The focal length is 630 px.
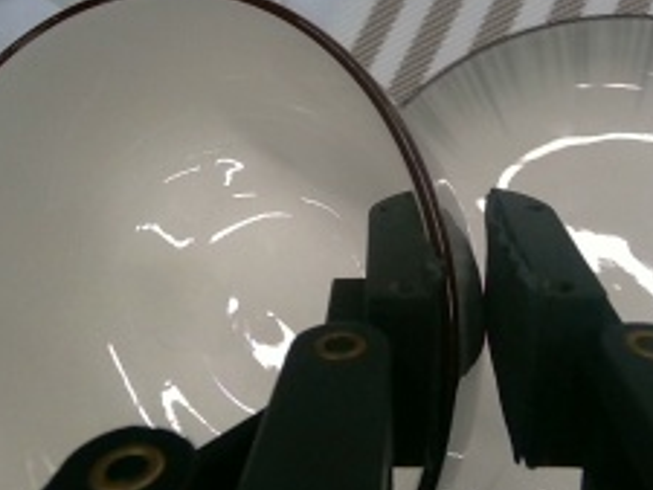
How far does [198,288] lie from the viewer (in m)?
0.157

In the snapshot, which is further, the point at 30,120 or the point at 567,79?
the point at 567,79

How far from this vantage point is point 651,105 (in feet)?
0.665

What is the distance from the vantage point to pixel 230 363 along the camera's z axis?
0.161 metres

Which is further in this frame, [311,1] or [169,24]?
[311,1]

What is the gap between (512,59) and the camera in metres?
0.205

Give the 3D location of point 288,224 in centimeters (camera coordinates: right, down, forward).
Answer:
(-0.8, -0.5, 15.2)

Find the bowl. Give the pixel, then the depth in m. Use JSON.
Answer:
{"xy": [149, 265], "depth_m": 0.153}

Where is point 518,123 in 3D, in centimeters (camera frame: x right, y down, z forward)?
(6.9, -4.4, 21.8)

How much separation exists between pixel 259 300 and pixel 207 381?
2.4cm

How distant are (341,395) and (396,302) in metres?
0.016

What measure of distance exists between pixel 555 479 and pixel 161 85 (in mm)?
168

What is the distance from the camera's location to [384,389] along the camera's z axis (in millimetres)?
63

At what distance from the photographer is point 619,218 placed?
0.206 metres

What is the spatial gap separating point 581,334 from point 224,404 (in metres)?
0.108

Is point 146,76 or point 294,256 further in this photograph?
point 294,256

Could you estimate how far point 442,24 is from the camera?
244 millimetres

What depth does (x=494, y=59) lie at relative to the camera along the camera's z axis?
20.4 cm
